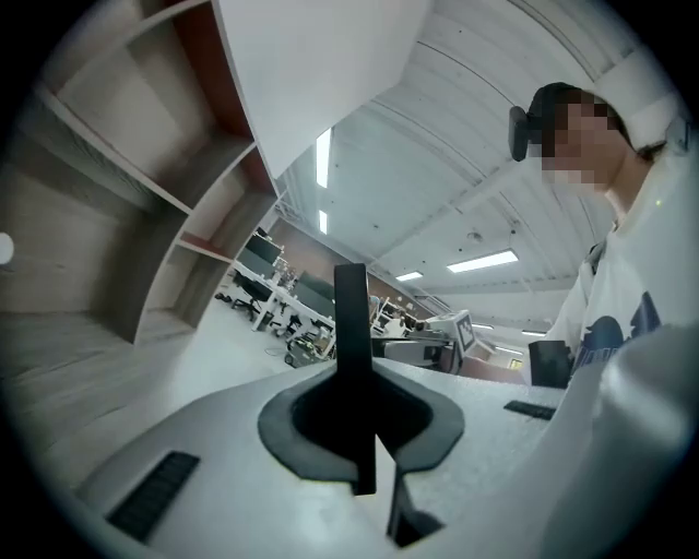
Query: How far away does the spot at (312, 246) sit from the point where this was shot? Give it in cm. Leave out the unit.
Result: 507.5
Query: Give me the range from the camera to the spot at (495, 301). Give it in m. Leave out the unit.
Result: 3.367
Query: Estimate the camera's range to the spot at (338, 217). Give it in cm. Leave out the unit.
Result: 414.1
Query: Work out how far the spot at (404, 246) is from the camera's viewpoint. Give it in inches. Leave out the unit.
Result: 148.2
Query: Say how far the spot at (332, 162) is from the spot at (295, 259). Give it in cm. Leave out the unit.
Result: 320.5
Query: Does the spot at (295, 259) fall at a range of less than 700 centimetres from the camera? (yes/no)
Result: yes
